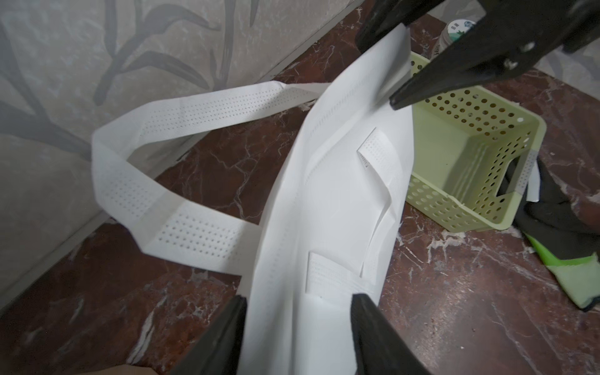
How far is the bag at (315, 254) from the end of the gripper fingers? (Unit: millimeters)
32
